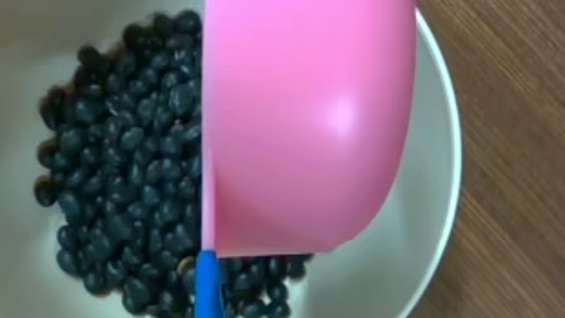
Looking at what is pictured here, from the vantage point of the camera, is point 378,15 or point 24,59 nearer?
point 378,15

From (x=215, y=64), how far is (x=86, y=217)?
0.14m

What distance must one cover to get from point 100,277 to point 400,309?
0.378 ft

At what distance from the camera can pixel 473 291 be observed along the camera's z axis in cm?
29.5

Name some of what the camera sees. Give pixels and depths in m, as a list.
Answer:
- black beans (122, 164): 0.224 m
- pink scoop (304, 73): 0.110 m

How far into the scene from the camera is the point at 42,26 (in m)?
0.21

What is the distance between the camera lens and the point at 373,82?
11.2cm

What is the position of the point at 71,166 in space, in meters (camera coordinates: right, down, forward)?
(-0.083, 0.003, 0.224)

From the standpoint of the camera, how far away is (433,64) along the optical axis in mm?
197

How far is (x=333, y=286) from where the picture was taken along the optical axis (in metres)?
0.23

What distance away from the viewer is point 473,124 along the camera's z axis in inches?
12.10

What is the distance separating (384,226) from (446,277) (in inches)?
3.42

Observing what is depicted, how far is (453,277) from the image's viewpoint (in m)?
0.29

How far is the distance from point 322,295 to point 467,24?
0.17 m

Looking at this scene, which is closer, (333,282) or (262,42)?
(262,42)

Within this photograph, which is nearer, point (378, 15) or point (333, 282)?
point (378, 15)

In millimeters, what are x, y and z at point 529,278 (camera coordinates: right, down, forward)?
(121, 60, 300)

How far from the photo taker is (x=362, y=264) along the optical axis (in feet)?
0.74
